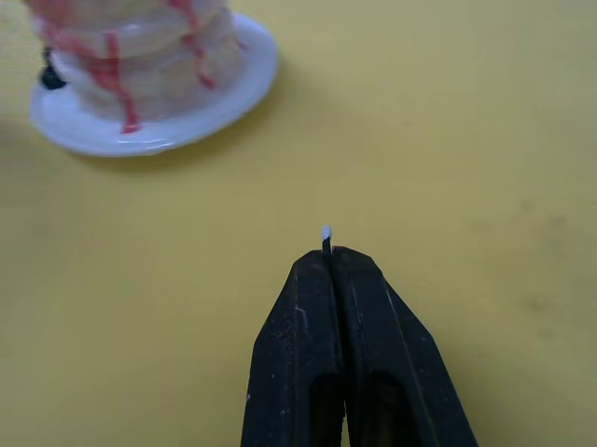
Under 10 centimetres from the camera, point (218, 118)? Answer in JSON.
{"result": false}
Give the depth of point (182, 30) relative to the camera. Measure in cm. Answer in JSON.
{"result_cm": 13.5}
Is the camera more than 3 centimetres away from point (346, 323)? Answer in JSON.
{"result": true}
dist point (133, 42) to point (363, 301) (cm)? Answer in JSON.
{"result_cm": 12.4}
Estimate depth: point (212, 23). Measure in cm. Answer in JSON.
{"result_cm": 14.7}
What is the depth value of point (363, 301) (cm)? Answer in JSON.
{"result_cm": 6.9}
